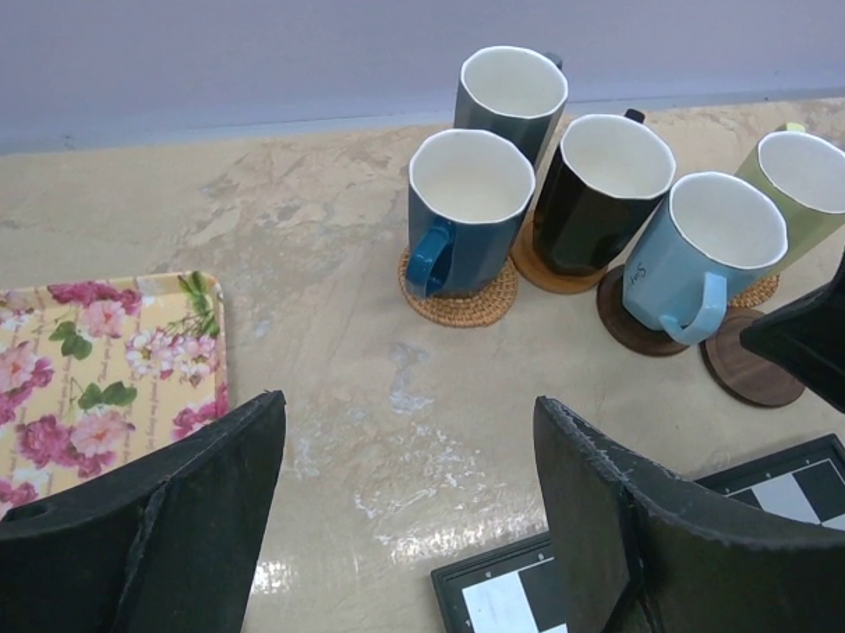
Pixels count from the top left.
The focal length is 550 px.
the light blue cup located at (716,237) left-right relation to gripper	Right.
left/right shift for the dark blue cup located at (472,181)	3.2 cm to the right.
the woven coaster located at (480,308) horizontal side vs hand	Right.
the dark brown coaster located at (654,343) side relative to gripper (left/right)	Right.
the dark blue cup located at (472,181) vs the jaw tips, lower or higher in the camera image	Higher.
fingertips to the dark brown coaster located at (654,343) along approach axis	19.5 cm.
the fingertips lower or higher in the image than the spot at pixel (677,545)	Higher.
